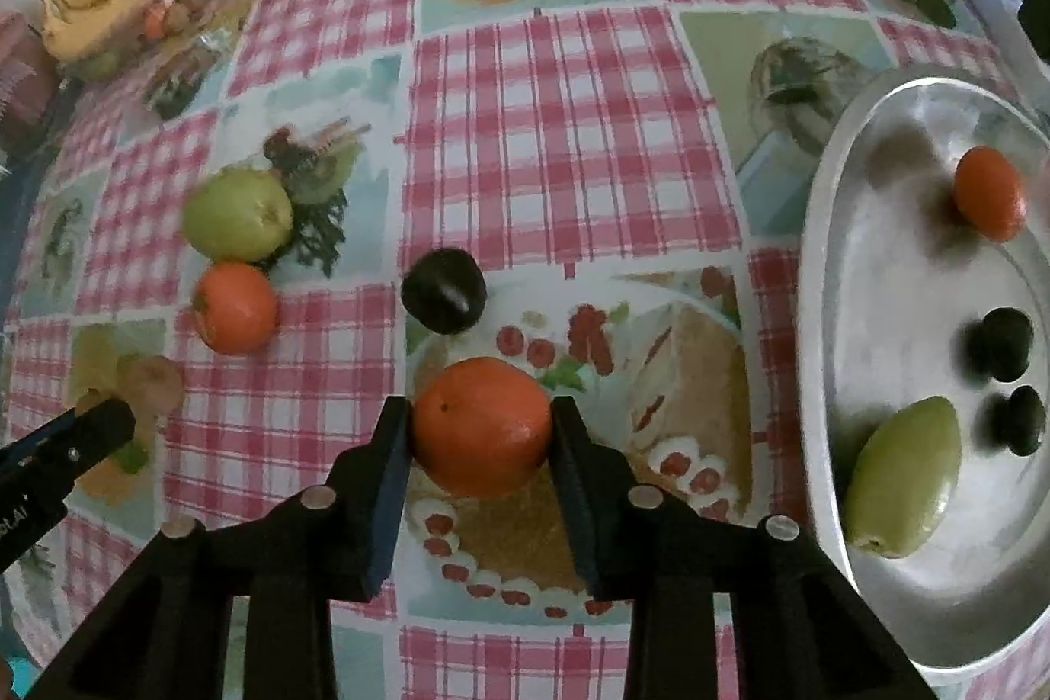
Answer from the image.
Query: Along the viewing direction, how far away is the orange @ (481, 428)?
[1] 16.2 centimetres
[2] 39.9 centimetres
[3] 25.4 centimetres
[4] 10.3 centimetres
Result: 4
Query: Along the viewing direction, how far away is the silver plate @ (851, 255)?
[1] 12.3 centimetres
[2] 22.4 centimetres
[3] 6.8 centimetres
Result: 1
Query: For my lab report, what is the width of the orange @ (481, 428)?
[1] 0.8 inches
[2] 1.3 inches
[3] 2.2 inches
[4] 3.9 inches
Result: 2
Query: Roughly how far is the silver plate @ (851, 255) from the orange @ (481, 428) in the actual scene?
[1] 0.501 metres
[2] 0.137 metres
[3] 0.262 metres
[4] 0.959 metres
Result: 2
